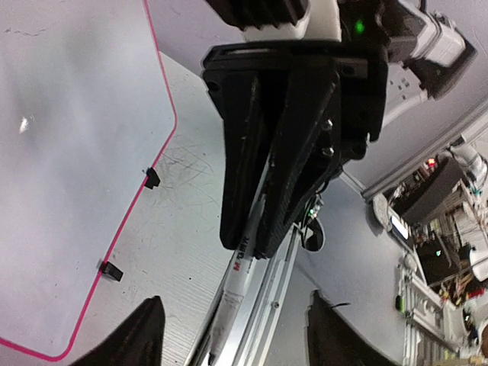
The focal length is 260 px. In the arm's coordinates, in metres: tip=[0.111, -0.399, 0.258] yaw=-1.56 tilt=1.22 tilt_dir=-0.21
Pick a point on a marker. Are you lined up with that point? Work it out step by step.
Marker: at (239, 276)
Where the gripper would land if it went straight down: (231, 311)
Gap right in the picture ≈ 0.000 m
Gap up in the picture ≈ 0.015 m
Picture right, in the arm's axes = (cos(yaw), sin(yaw)) = (cos(-1.56), sin(-1.56)) = (0.011, -1.000)
Picture up, in the arm's axes = (-sin(yaw), cos(yaw)) = (1.000, 0.011)
Move = gap right × picture right + gap up × picture up = 0.000 × (0.011, -1.000) + 0.015 × (1.000, 0.011) = (0.015, 0.000) m
New position = tip + move = (0.111, -0.399) + (0.015, 0.000) = (0.126, -0.399) m
Distance to move = √(0.015² + 0.000²) = 0.015 m
Lined up (within 0.02 m)? 0.015 < 0.02, so yes
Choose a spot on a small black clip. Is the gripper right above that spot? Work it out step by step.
Small black clip: at (153, 181)
Where the gripper would land if it went straight down: (231, 311)
Gap right in the picture ≈ -0.016 m
Gap up in the picture ≈ 0.224 m
Picture right, in the arm's axes = (cos(yaw), sin(yaw)) = (cos(-1.56), sin(-1.56)) = (0.011, -1.000)
Picture up, in the arm's axes = (-sin(yaw), cos(yaw)) = (1.000, 0.011)
Move = gap right × picture right + gap up × picture up = -0.016 × (0.011, -1.000) + 0.224 × (1.000, 0.011) = (0.224, 0.018) m
New position = tip + move = (0.111, -0.399) + (0.224, 0.018) = (0.335, -0.381) m
Distance to move = √(0.224² + 0.018²) = 0.225 m
Lined up (within 0.02 m)? 0.225 ≥ 0.02, so no
